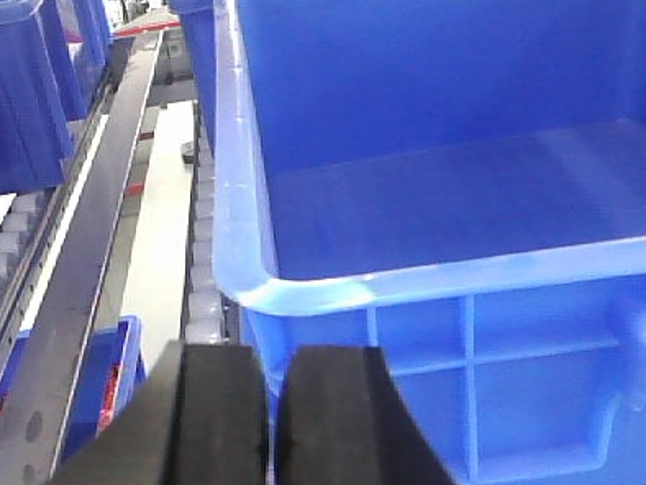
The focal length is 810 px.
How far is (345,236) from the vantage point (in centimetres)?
55.0

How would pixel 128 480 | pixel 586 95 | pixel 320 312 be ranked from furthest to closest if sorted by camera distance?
pixel 586 95
pixel 320 312
pixel 128 480

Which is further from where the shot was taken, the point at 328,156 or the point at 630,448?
the point at 328,156

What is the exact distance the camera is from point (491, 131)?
0.648 meters

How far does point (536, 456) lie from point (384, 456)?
0.181m

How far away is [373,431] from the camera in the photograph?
0.097 meters

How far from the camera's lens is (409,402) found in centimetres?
24.1

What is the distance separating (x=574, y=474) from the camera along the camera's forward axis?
0.871ft

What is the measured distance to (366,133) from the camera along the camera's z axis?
636mm

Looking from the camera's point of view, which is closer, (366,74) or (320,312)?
(320,312)

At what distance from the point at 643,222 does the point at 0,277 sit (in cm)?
43.7

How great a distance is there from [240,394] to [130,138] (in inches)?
26.50

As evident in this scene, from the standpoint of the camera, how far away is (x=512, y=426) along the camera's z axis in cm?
25.2

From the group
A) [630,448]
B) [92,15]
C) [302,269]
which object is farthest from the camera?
[92,15]

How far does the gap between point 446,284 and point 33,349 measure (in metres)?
0.338

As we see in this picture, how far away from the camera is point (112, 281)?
1.791 feet

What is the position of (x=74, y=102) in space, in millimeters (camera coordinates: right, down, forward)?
(-238, -135, 756)

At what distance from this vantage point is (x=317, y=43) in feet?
1.961

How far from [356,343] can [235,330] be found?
1.044 feet

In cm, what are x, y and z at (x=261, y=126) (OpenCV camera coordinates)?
(-4.8, -9.0, 62.3)

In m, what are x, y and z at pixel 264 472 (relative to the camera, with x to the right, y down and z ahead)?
(-0.007, 0.026, 0.092)

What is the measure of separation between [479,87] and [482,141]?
0.043 metres

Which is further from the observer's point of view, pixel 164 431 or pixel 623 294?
pixel 623 294
